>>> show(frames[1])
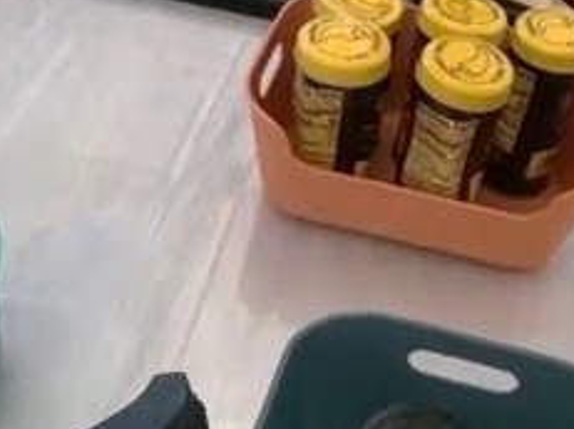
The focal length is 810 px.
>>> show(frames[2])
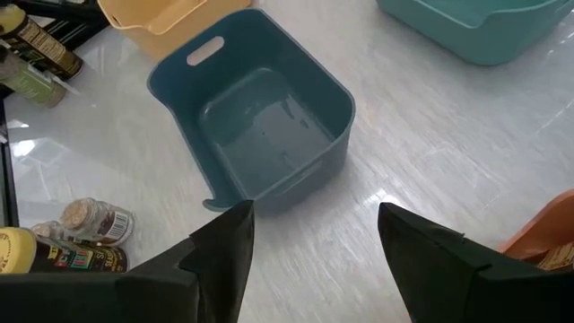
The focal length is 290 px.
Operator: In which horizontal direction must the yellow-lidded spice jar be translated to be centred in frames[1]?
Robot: left
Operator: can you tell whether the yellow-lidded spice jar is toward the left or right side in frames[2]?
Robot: left
